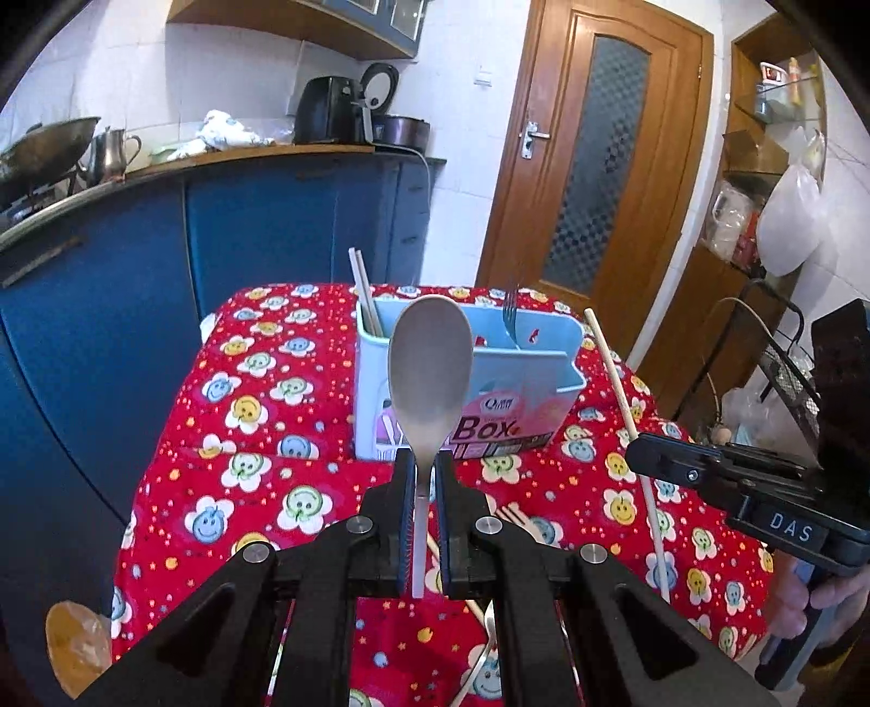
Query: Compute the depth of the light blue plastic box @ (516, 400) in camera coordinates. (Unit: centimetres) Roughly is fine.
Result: 24
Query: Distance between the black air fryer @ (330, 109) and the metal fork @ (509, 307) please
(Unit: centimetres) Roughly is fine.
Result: 108
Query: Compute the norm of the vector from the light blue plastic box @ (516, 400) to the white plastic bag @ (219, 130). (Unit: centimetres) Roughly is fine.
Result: 76
